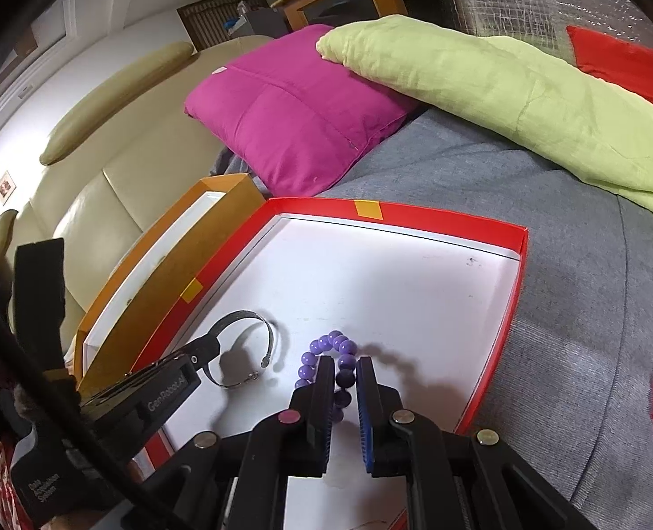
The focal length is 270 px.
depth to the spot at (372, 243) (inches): 8.6
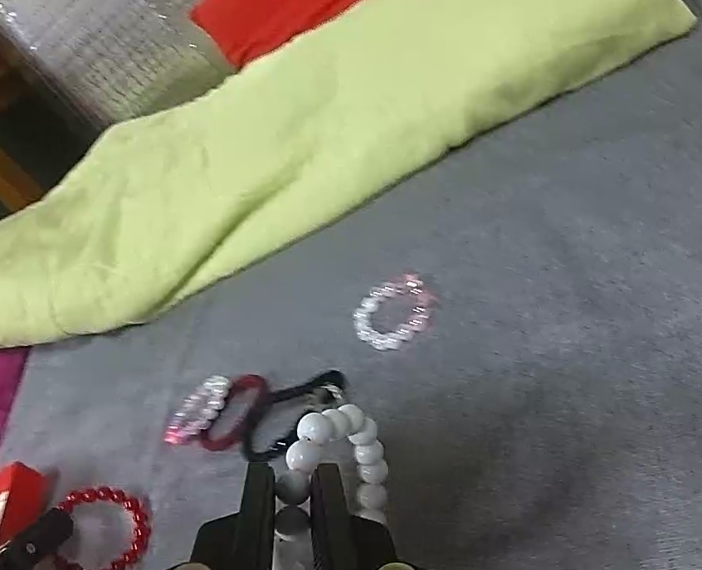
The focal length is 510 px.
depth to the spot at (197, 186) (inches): 16.8
